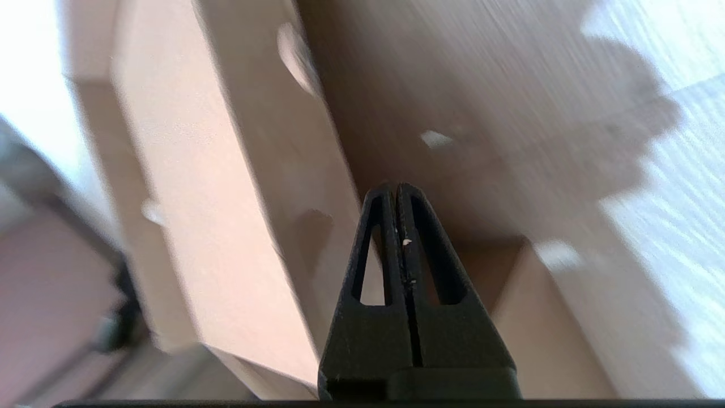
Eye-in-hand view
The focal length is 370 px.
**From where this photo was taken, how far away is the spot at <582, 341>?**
That's 20.6 cm.

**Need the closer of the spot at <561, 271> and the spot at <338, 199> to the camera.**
Looks like the spot at <338, 199>.

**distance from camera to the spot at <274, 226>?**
The spot at <274, 226> sits about 14.8 cm away.

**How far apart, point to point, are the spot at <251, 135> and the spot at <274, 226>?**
3.8 cm or so.

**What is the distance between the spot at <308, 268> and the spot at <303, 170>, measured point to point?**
roughly 4.2 cm

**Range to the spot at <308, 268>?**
15.3 cm from the camera.

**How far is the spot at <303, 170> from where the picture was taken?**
It's about 15.7 cm away.

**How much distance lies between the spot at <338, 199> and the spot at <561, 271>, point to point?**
I'd say 12.6 cm.

